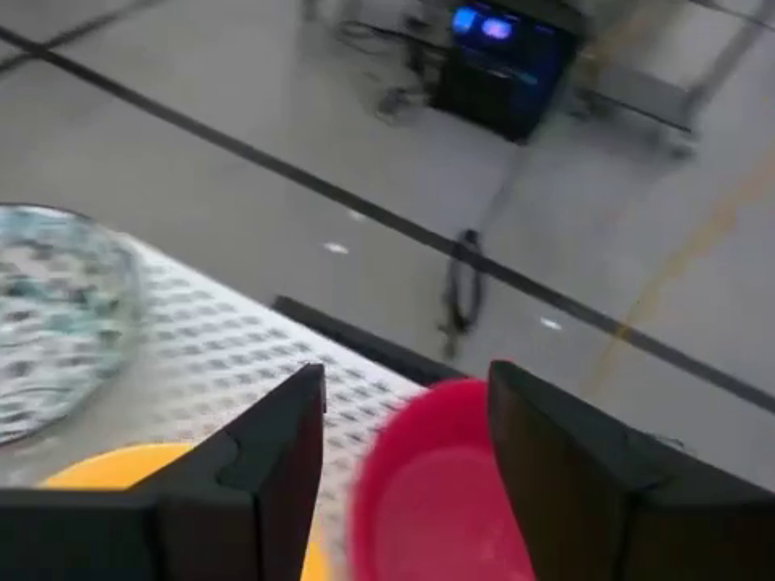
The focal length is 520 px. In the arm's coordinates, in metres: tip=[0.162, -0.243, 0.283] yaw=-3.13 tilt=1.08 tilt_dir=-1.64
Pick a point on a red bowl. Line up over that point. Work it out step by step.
Red bowl: pixel (438, 483)
Spot straight below the gripper: (334, 535)
Offset right in the image ≈ 0.049 m
Offset up in the image ≈ 0.031 m
Image right, in the arm's axes = (cos(yaw), sin(yaw)) = (cos(-3.13), sin(-3.13)) = (-1.000, -0.012)
Image up, in the arm's axes = (-sin(yaw), cos(yaw)) = (0.012, -1.000)
Move = offset right × image right + offset up × image up = 0.049 × (-1.000, -0.012) + 0.031 × (0.012, -1.000) = (-0.049, -0.032) m
Goal = tip + move = (0.162, -0.243) + (-0.049, -0.032) = (0.113, -0.275) m
Distance to move = √((-0.049)² + (-0.032)²) = 0.059 m
Lined up before moving (within 0.02 m)? 0.059 ≥ 0.02, so no
